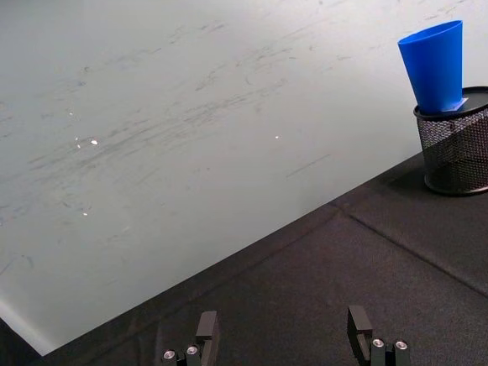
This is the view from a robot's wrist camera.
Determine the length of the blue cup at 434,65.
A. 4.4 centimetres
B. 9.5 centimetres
B
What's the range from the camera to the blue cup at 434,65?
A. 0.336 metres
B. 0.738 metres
A
